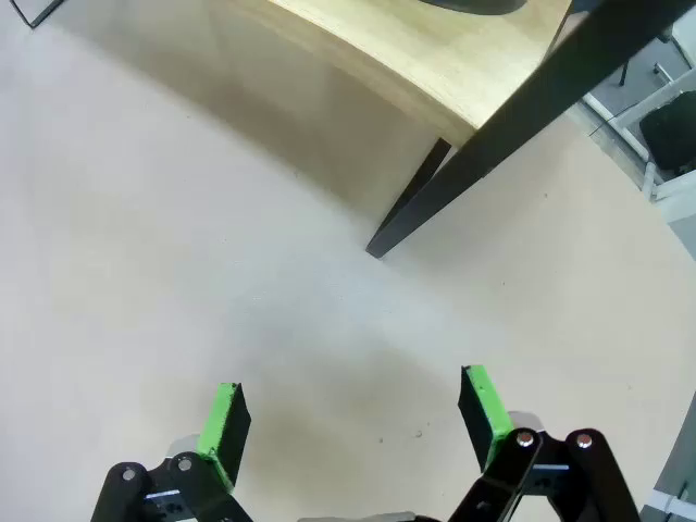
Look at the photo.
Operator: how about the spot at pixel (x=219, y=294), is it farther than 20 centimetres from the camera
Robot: Yes.
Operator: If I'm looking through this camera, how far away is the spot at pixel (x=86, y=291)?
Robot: About 23 centimetres.
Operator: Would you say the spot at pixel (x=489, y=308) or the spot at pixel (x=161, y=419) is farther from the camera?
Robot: The spot at pixel (x=489, y=308).
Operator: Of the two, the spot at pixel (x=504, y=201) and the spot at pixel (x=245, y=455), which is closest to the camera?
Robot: The spot at pixel (x=245, y=455).
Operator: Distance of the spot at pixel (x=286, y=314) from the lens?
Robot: About 25 centimetres.
